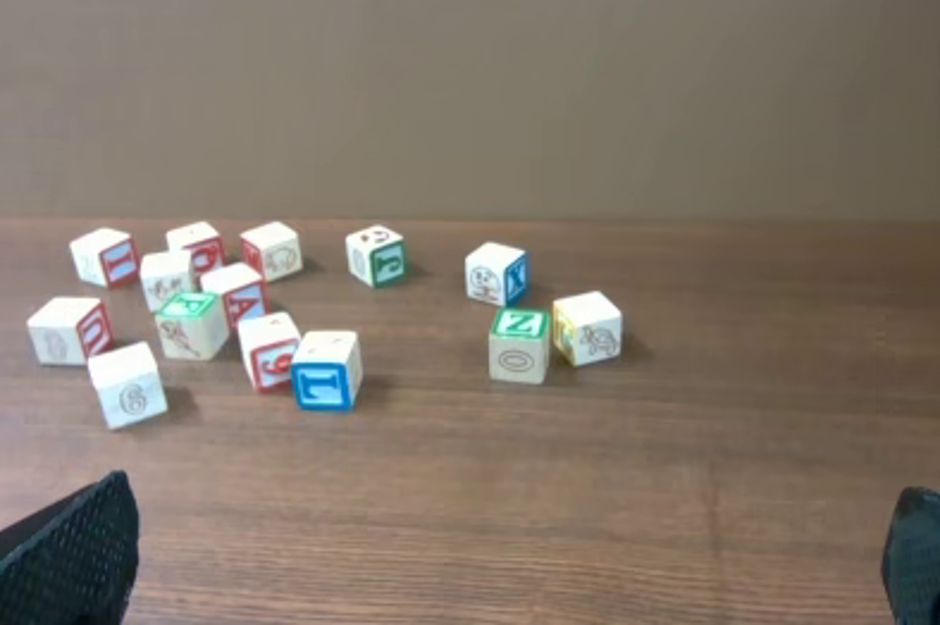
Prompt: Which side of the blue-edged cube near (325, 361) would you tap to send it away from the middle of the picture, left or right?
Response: Right

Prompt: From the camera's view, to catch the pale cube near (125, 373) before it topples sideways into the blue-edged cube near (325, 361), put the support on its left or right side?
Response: Right

